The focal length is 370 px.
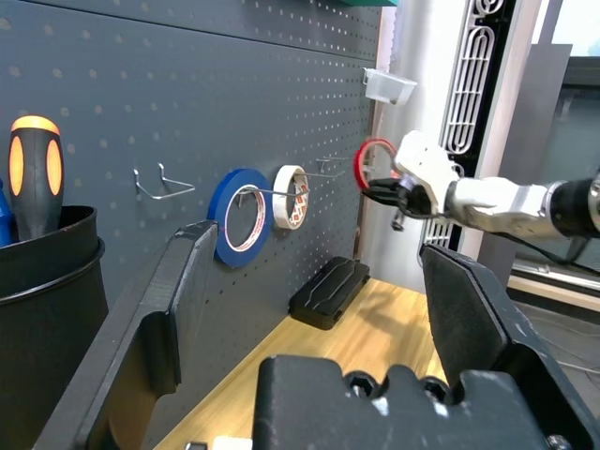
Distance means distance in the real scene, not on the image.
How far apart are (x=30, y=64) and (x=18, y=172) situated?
7.6 cm

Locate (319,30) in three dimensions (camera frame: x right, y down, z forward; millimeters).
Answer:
(30, -285, 523)

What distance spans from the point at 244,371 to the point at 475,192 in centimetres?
39.1

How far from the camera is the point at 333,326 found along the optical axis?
1.980 feet

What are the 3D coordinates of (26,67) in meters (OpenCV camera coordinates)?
(-0.169, -0.101, 0.227)

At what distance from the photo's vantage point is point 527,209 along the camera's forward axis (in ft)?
1.46

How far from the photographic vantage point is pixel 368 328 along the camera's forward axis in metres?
0.60

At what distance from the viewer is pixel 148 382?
8.1 centimetres

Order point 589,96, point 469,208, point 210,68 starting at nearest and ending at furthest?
point 210,68 < point 469,208 < point 589,96

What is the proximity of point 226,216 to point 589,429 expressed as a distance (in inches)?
14.26

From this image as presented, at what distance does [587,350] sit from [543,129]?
99.8cm

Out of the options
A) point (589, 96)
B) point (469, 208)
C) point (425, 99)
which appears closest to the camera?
point (469, 208)

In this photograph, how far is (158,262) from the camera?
0.09 metres

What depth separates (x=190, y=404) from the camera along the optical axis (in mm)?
428

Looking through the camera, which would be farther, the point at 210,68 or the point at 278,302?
the point at 278,302

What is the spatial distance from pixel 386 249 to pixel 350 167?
0.897 feet

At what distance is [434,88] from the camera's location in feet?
2.66

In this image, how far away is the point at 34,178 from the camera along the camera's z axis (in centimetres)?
20.6

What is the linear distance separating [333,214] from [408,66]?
400 millimetres

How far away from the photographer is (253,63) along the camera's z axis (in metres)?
0.41

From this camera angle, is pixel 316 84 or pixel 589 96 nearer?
pixel 316 84

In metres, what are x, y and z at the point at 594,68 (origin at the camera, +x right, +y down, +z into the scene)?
(1.155, -0.627, 1.418)

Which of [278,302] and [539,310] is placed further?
[539,310]
